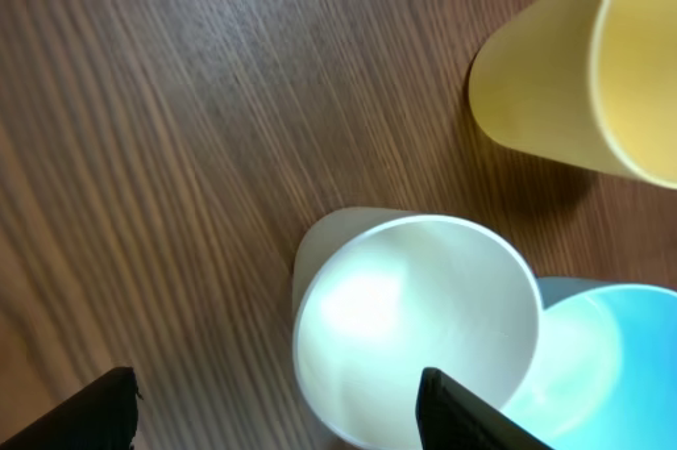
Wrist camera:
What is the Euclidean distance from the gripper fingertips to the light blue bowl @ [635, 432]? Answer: 22.3 centimeters, roughly.
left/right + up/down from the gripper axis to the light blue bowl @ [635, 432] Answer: It's 17.9 centimeters to the right and 10.9 centimeters down.
